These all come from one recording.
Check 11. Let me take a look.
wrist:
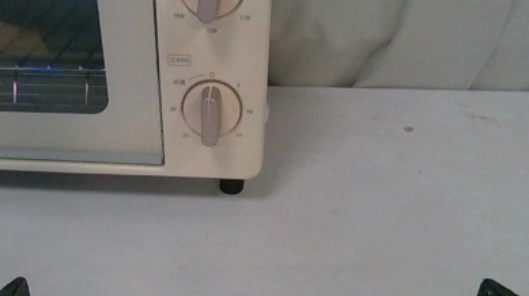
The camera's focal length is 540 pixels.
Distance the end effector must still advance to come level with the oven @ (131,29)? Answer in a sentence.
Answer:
I'd say 23.2 cm.
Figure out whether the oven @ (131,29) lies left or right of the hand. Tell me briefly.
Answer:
From what I can see, left.
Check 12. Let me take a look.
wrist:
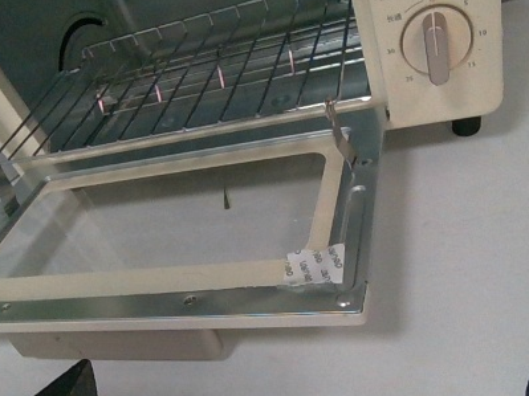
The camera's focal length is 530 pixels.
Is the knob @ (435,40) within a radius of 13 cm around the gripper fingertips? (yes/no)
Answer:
No
